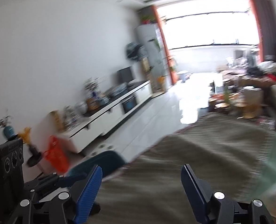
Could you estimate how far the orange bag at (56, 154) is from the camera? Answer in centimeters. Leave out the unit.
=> 143.2
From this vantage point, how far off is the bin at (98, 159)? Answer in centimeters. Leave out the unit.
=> 46.9
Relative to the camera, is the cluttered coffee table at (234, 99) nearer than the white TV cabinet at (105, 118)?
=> Yes
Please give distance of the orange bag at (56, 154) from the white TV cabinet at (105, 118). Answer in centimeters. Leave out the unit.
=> 81.8
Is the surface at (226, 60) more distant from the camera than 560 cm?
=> No
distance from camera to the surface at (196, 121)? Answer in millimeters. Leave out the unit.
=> 400
